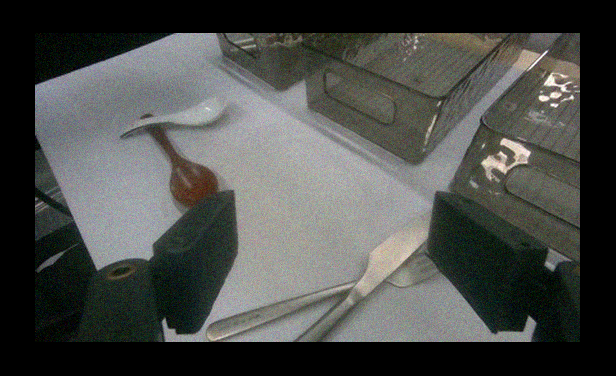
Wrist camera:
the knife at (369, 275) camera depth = 0.201m
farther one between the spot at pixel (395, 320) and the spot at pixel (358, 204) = the spot at pixel (358, 204)
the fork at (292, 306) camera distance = 0.197m
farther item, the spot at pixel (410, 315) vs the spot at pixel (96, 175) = the spot at pixel (96, 175)
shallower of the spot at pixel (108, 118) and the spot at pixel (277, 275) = the spot at pixel (277, 275)
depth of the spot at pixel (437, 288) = 0.200m
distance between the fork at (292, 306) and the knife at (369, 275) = 0.059m
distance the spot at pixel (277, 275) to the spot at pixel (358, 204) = 0.093m
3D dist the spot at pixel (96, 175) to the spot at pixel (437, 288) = 0.340m
